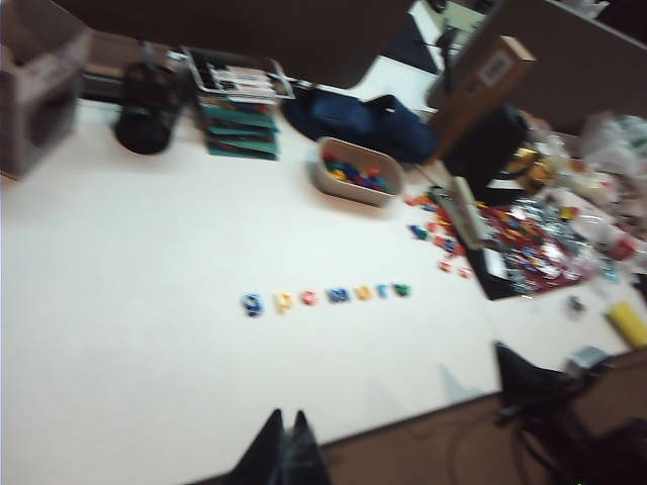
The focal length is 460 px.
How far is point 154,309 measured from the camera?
1.846ft

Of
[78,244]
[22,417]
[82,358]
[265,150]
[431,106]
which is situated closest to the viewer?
[22,417]

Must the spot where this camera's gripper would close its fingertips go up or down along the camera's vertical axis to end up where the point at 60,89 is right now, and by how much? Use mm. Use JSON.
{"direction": "up", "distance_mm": 221}

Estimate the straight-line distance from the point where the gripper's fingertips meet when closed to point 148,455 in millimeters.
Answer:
458

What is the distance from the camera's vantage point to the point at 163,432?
0.49m

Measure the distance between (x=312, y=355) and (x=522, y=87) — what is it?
966 mm

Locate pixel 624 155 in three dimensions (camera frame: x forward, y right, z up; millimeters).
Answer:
(1441, 912, 277)

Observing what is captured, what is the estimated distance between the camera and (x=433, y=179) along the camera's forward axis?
103.0 centimetres

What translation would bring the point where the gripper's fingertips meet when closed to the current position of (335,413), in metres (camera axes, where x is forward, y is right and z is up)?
(0.508, 0.013, -0.185)

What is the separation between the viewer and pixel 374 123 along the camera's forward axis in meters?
0.89

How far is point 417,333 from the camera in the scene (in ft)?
2.46

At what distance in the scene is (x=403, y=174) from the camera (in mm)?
900

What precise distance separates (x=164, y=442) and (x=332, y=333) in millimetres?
265

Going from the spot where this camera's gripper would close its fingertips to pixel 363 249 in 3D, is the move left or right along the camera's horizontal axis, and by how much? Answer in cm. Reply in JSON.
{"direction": "right", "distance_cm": 6.4}

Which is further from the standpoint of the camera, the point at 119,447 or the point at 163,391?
the point at 163,391

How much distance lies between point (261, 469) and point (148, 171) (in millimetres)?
665

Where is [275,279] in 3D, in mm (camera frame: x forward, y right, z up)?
(674, -83, -52)

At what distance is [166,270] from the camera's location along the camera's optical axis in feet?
1.97

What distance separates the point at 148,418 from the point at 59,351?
0.12m

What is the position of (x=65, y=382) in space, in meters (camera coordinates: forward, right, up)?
(0.476, -0.275, -0.143)

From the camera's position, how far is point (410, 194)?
37.70 inches

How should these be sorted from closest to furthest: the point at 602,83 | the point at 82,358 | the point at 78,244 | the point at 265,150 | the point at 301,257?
the point at 82,358 < the point at 78,244 < the point at 301,257 < the point at 265,150 < the point at 602,83

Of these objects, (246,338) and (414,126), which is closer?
(246,338)

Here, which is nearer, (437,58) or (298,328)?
(298,328)

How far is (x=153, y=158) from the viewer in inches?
27.28

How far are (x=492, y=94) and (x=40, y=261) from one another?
79.3 cm

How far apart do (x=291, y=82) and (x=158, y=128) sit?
1.201ft
